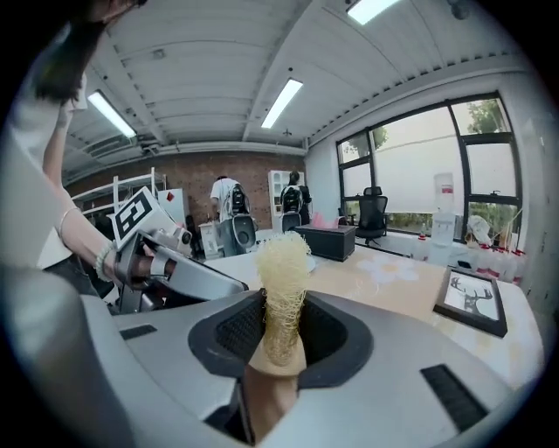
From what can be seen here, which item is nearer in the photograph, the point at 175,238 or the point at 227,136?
the point at 175,238

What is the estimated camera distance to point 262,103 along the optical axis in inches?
75.51

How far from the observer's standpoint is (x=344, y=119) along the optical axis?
2.287 metres

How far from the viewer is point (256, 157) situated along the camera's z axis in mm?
3370

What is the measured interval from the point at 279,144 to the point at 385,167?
2.874 m

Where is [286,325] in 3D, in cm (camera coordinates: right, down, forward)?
(0.4, 7.4, 8.3)

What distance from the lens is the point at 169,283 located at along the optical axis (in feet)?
0.319

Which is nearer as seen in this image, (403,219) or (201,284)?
(201,284)

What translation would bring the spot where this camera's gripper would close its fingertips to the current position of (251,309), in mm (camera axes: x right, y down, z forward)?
(-13, 3, -30)

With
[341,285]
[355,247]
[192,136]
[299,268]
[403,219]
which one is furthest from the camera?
[192,136]

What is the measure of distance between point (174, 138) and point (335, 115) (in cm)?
387.6

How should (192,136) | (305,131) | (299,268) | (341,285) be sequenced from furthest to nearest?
(305,131), (192,136), (341,285), (299,268)

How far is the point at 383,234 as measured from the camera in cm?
189.5

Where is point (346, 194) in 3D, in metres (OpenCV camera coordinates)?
(1.681, -0.780, 3.189)

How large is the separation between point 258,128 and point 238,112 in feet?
2.283

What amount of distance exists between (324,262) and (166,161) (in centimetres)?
399.7

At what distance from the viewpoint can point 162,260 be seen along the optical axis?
108 millimetres

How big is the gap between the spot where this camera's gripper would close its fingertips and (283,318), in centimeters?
2.9

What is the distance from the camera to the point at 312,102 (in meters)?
1.968

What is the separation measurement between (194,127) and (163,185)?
4.884 feet

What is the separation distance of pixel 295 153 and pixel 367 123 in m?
2.058

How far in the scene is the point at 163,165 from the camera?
2.440m

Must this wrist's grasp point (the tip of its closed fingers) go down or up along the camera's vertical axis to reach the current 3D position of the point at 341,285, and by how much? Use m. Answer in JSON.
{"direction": "down", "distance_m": 0.088}

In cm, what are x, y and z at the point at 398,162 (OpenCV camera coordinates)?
(222.5, -118.6, 187.8)

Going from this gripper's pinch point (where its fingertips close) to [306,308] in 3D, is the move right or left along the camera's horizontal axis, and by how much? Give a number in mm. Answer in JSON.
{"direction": "right", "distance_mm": 24}

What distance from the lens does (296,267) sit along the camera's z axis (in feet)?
0.293

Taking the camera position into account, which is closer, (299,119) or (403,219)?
(403,219)
